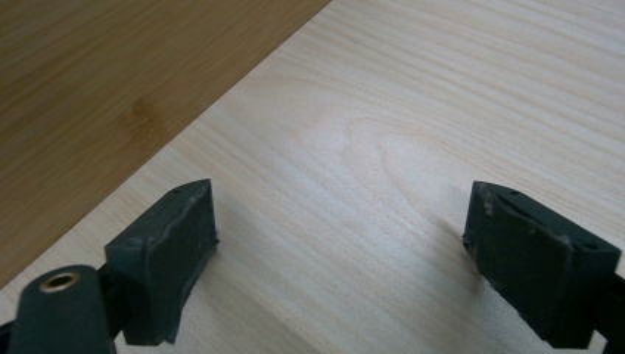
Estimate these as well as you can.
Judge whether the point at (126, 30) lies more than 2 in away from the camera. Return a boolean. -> True
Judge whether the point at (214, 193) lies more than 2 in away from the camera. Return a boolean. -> True
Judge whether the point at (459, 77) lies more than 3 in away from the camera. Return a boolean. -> True
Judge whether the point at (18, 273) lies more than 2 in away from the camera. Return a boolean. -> True
